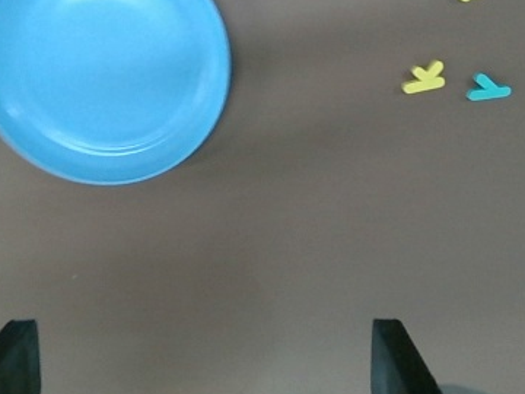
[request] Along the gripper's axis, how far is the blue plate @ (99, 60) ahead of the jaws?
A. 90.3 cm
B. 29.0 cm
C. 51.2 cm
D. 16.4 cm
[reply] B. 29.0 cm
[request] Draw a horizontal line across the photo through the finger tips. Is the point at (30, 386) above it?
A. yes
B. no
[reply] B. no
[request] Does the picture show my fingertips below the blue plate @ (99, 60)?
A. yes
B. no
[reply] A. yes
